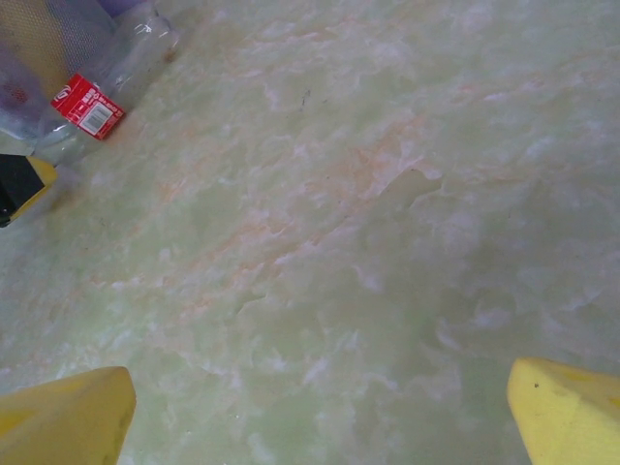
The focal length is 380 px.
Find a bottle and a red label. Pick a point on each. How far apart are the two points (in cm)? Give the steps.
Bottle: at (100, 92), depth ≈ 41.5 cm
Red label: at (80, 102), depth ≈ 40.9 cm
Gap in the image plane ≈ 2.2 cm
Depth gap = 41.5 - 40.9 = 0.6 cm
Total distance = √(gap in the image plane² + depth gap²) = √(2.2² + 0.6²) = 2.3 cm
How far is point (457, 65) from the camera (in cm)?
30.8
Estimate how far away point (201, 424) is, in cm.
27.7
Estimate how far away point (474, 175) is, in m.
0.269
